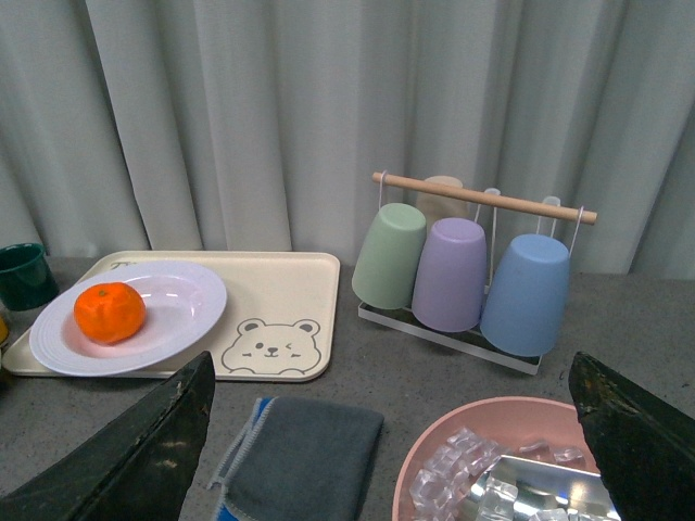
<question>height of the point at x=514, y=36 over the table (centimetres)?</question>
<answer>32.9 cm</answer>
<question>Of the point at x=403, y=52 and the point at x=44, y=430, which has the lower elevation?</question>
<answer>the point at x=44, y=430</answer>
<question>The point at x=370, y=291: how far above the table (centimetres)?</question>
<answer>7.5 cm</answer>
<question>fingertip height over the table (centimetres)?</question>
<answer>28.1 cm</answer>
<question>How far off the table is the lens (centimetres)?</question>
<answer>35.1 cm</answer>
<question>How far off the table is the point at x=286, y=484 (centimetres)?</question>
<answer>1.6 cm</answer>
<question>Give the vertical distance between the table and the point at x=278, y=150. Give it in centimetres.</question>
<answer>18.7 cm</answer>
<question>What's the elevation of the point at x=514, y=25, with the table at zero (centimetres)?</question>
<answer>34.1 cm</answer>
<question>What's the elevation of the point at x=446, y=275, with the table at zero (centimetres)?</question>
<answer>12.4 cm</answer>
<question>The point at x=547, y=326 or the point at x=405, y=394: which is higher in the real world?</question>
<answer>the point at x=547, y=326</answer>
